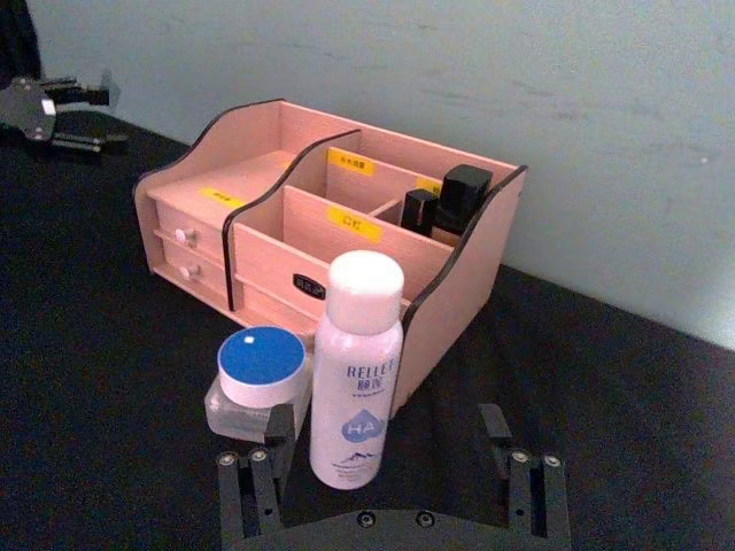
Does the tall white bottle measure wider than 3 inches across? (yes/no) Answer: No
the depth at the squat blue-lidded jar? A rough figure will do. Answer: About 11 inches
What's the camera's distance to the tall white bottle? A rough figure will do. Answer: About 8 inches
